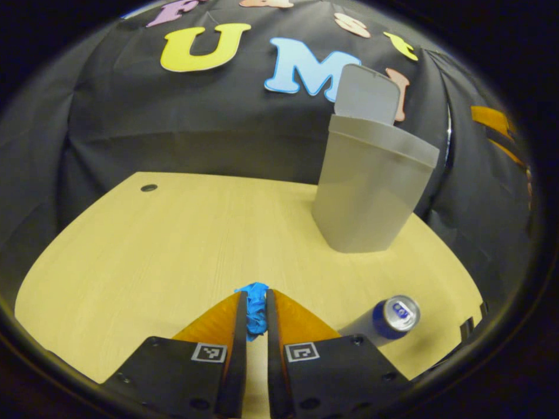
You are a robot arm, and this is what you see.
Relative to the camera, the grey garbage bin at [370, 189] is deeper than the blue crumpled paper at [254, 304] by 17.8 centimetres.
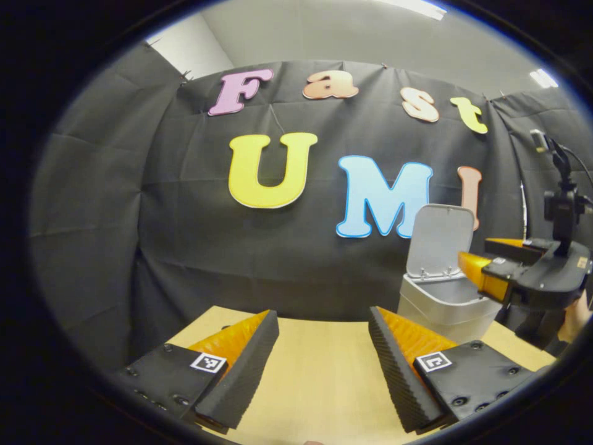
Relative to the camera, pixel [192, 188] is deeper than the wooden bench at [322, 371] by 34.0 centimetres.
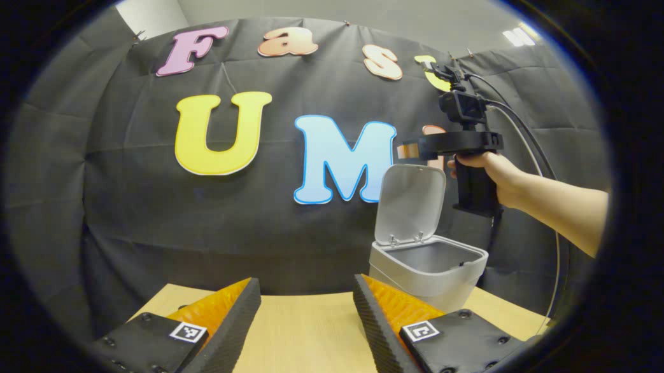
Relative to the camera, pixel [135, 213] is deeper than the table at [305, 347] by 10.4 centimetres.
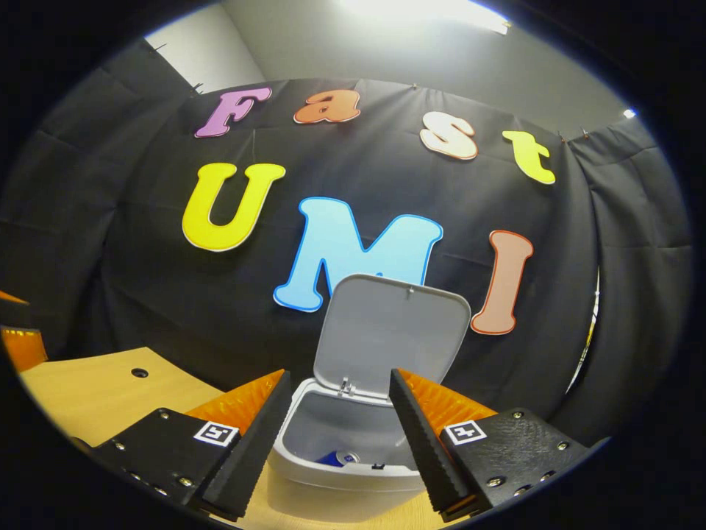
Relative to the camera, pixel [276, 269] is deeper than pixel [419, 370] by 24.9 centimetres.
